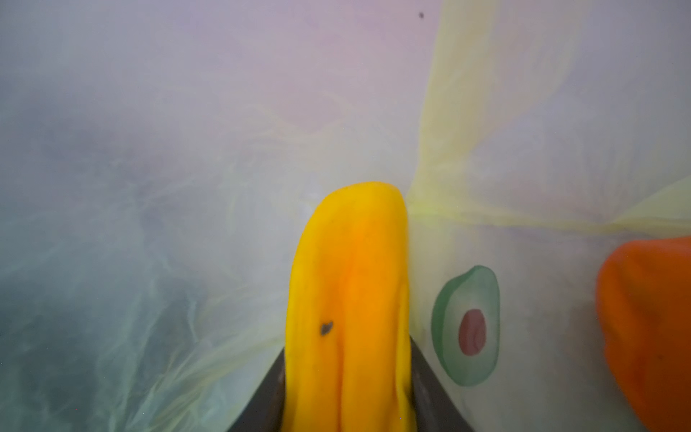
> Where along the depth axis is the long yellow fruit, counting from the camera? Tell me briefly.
Somewhere near 0.082 m.
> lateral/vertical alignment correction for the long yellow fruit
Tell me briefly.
Slide 0.001 m right and 0.018 m up.
